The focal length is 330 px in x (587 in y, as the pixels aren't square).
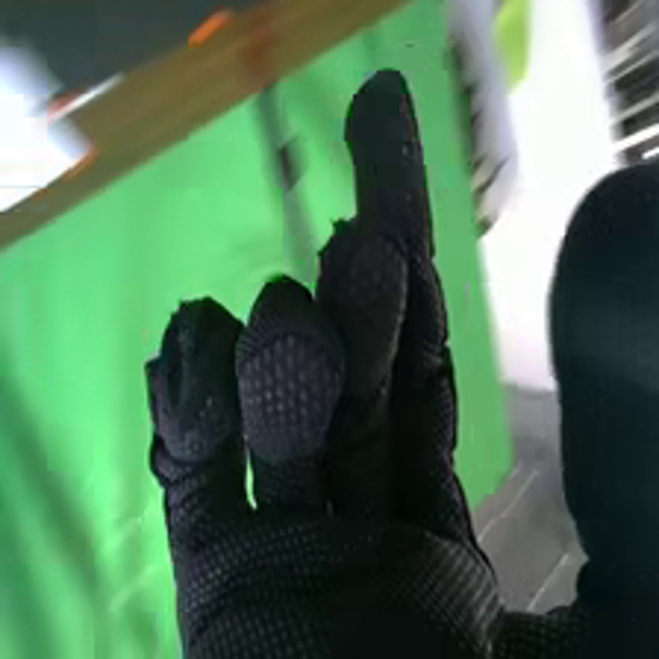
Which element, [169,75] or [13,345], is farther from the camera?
[13,345]

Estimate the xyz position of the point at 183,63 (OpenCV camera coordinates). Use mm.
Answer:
(-128, -127, 283)

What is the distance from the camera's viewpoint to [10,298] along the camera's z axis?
99.9 cm

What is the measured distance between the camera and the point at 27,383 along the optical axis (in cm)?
102.3

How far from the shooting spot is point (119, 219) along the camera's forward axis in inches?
42.09

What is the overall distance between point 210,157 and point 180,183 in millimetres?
111

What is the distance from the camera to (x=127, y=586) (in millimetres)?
1143

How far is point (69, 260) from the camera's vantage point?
1034 mm

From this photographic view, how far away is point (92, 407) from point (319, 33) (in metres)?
1.088

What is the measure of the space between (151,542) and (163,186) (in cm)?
69.8

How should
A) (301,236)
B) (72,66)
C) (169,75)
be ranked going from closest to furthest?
1. (72,66)
2. (169,75)
3. (301,236)

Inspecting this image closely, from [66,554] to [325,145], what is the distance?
1.168 meters

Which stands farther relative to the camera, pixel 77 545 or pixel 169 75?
pixel 77 545

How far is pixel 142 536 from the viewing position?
1151 millimetres

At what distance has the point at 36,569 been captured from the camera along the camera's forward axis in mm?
1060

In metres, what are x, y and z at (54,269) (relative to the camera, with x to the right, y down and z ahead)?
(-0.866, -0.102, 1.024)

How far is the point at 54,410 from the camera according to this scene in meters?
1.046

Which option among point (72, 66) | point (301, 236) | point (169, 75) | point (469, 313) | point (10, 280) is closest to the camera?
point (72, 66)

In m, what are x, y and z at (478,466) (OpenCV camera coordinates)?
(0.631, 0.340, 1.441)

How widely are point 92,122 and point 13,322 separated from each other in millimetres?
1074

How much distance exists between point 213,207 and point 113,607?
0.846 meters

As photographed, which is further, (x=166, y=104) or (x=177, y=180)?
(x=177, y=180)

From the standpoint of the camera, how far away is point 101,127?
279mm
